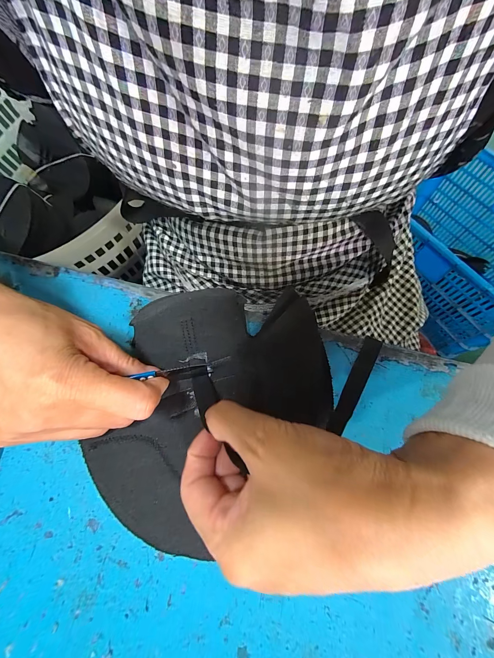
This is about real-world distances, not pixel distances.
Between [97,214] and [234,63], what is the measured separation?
622mm

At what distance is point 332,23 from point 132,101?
0.105 m

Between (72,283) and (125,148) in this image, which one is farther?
(72,283)

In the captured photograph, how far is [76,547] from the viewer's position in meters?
0.160

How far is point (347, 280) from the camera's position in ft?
0.961

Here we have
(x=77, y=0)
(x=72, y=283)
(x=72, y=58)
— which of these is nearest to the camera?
(x=77, y=0)

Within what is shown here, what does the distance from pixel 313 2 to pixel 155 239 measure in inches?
11.67

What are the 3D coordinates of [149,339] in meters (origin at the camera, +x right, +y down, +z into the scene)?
(-0.078, 0.008, 0.199)

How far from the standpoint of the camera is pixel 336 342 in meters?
0.202

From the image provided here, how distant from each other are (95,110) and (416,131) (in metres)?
0.182

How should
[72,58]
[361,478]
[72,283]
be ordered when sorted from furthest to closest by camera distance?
[72,283] → [72,58] → [361,478]

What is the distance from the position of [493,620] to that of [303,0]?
1.013 ft

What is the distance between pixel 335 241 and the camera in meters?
0.240

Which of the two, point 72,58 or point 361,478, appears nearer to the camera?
point 361,478

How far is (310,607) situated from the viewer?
14.6 centimetres

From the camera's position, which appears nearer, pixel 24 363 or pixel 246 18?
pixel 246 18

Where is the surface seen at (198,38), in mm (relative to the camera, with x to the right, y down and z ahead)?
(-20, -121, 103)

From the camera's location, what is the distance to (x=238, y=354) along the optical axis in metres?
0.193

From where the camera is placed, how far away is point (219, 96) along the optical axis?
115 millimetres

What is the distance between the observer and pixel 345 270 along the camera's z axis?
284 millimetres

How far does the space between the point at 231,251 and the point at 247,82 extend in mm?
145

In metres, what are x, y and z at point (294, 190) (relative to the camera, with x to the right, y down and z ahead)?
(0.030, -0.086, 0.154)

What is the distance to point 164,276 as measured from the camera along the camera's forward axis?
1.069ft
